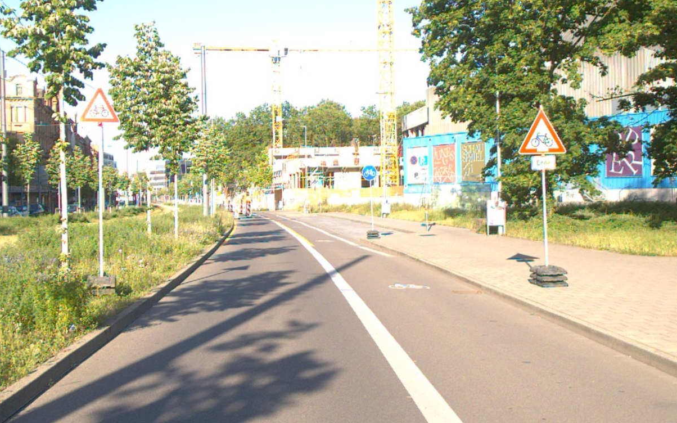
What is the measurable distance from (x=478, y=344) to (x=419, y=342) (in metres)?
0.65

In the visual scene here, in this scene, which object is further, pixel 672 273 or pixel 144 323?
pixel 672 273

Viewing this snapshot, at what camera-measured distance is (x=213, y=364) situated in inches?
334

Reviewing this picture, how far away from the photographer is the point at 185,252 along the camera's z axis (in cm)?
2307

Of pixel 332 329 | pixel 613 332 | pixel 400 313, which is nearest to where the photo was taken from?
pixel 613 332

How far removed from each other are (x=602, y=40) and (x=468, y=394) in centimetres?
2377

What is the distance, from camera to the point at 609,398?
24.1ft

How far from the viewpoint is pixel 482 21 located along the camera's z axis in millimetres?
32413

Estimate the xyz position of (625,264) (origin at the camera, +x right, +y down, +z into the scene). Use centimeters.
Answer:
(597, 106, 1914)

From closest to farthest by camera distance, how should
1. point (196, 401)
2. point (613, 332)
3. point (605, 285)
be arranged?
point (196, 401) < point (613, 332) < point (605, 285)

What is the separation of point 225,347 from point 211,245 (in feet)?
63.7

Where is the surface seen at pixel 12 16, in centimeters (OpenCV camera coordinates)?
(-509, -289, 1397)

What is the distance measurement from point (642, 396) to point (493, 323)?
434 cm

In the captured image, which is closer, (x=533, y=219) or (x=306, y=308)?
(x=306, y=308)

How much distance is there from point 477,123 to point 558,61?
4.93 metres

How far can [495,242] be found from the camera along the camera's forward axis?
94.4 ft

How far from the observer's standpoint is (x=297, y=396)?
7163 millimetres

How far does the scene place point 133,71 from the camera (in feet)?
78.1

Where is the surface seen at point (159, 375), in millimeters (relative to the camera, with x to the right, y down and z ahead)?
(-1563, 1363, 7883)

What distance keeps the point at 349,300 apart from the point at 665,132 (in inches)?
750

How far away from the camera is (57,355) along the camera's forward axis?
8.19m

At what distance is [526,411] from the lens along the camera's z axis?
6816 mm

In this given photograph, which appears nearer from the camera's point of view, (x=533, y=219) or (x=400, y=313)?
(x=400, y=313)
